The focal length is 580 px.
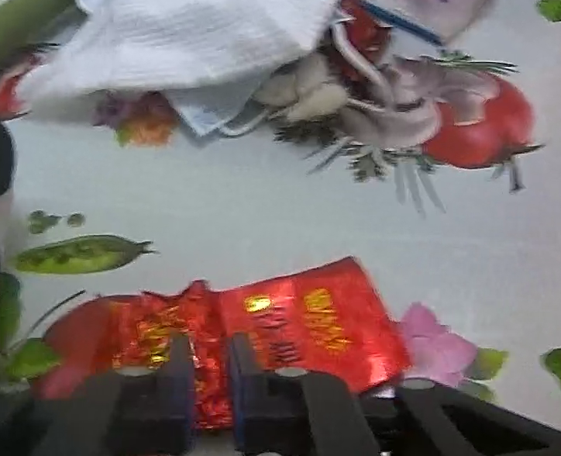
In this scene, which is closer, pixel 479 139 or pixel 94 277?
pixel 94 277

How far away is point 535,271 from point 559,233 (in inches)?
0.90

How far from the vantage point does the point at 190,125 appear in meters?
0.25

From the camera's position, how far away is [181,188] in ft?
0.80

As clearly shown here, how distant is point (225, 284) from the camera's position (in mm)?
219

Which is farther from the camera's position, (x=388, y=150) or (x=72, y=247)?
(x=388, y=150)

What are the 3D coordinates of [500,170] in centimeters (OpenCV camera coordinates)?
(9.7, -2.4, 23.9)

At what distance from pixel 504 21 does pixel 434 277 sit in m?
0.17

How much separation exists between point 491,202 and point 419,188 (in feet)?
0.10

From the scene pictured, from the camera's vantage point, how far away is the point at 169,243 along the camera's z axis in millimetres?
229

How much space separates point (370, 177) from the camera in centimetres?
24.2

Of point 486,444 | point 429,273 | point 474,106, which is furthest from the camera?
point 474,106

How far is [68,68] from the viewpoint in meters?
0.26

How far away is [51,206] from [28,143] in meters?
0.04

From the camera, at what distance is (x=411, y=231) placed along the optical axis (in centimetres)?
22.6

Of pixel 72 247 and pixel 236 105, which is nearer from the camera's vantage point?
pixel 72 247

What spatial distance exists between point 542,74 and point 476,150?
0.228 feet

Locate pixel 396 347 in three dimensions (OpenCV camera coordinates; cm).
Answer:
(3.8, 3.9, 18.4)

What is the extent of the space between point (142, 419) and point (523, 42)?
27.8 cm

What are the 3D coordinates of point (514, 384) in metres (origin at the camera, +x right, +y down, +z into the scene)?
(0.084, 0.055, 0.188)

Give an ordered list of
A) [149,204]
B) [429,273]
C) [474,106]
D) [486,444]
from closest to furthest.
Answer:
[486,444] < [429,273] < [149,204] < [474,106]

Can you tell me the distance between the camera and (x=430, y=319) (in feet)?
0.67

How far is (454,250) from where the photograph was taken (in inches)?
8.64
